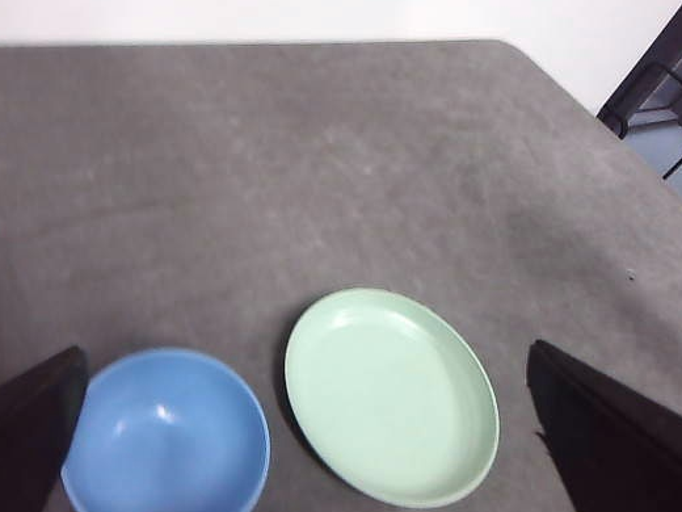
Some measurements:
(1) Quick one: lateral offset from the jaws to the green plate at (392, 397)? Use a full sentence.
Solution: The lateral offset of the green plate at (392, 397) from the gripper fingertips is 7.3 centimeters right.
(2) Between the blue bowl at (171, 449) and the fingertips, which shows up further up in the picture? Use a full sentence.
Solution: The fingertips are further up in the picture.
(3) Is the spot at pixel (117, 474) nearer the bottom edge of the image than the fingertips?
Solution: Yes.
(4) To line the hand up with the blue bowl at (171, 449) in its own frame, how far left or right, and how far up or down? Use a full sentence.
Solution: To line the gripper up with the blue bowl at (171, 449) in its own frame, it should move 10.6 centimeters left and 25.0 centimeters down.
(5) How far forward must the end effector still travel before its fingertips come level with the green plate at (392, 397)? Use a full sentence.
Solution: Looking down the gripper's axis, the fingertips are behind the green plate at (392, 397) by 33.7 centimeters.
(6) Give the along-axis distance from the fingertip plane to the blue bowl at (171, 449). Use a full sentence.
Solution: Ignoring sideways offset, the blue bowl at (171, 449) is ahead of the fingertips along the gripper's pointing direction by 25.5 centimeters.
